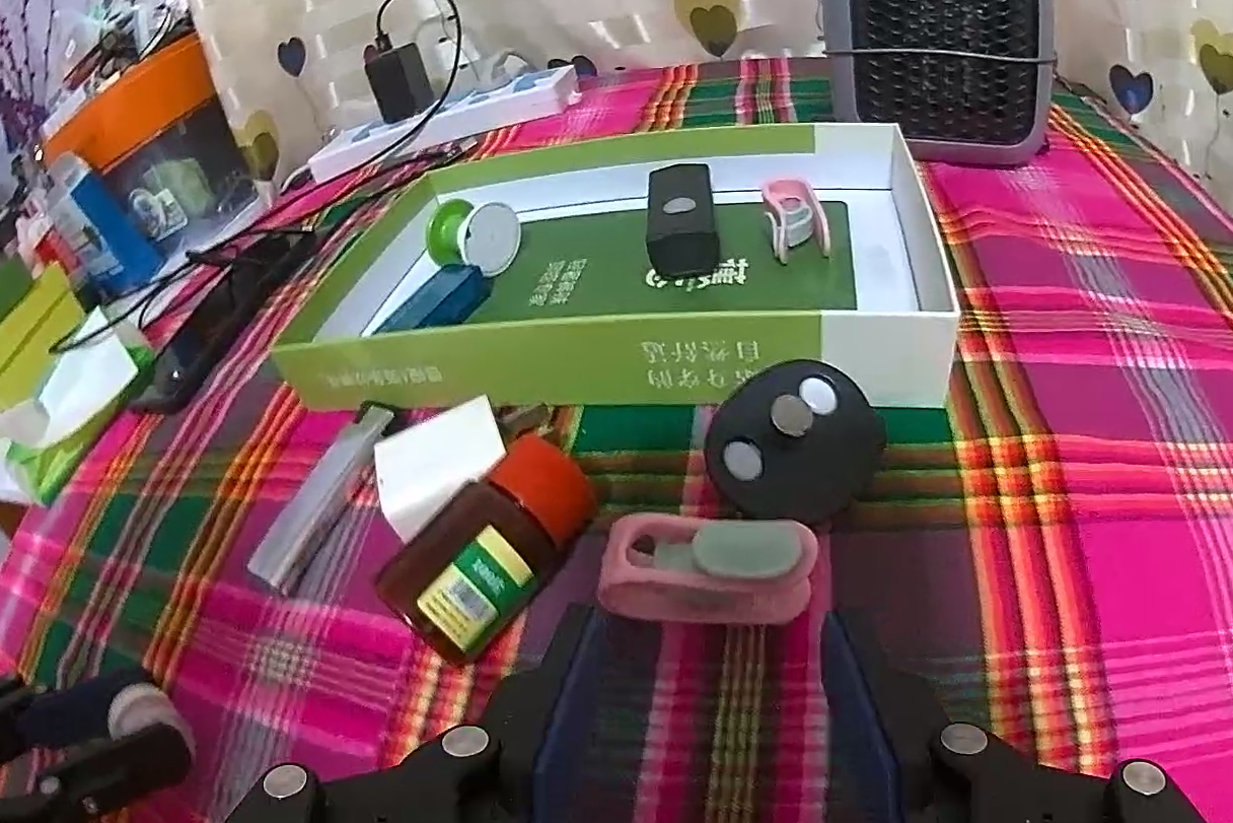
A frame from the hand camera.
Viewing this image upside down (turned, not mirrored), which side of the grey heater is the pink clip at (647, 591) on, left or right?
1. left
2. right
2
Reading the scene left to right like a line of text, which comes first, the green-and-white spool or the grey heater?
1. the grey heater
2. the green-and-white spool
2
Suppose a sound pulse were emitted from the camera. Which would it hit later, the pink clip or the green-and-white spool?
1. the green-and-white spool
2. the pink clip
1
